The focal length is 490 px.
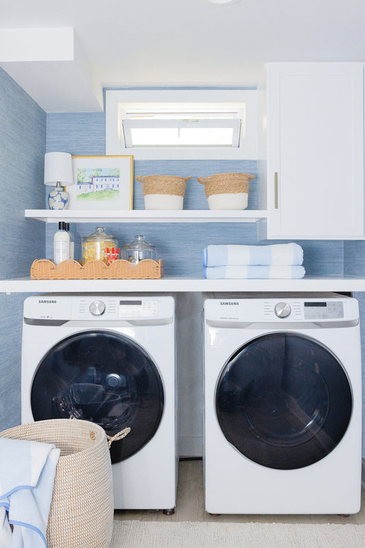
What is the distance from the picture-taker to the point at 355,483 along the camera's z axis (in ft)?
6.64

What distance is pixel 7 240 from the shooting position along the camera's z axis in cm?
225

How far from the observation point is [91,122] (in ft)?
9.24

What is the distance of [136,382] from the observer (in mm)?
2028

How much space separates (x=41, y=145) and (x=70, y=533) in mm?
1991

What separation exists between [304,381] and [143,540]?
0.90m

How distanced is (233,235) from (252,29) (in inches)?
42.0

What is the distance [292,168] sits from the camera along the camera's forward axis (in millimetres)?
2390

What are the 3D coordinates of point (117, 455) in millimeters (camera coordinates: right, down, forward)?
(-272, 764, 2028)

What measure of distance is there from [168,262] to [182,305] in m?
0.26

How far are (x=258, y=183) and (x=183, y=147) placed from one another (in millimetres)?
493

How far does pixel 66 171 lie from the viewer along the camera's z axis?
8.62 ft

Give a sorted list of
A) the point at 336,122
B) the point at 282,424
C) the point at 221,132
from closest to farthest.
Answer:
1. the point at 282,424
2. the point at 336,122
3. the point at 221,132

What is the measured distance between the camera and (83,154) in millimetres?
2803

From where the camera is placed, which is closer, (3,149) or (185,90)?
(3,149)

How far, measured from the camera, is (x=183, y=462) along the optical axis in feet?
8.81

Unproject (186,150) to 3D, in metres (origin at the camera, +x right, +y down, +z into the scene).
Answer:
(0.02, -0.70, 2.78)

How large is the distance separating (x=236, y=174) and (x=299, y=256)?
55 centimetres

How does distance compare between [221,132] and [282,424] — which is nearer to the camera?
[282,424]

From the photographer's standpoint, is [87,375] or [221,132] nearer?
[87,375]

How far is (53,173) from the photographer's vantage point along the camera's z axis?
8.54 ft

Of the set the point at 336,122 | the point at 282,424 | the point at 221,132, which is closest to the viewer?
the point at 282,424

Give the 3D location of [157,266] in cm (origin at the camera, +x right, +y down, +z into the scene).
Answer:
(-11, -3, 225)
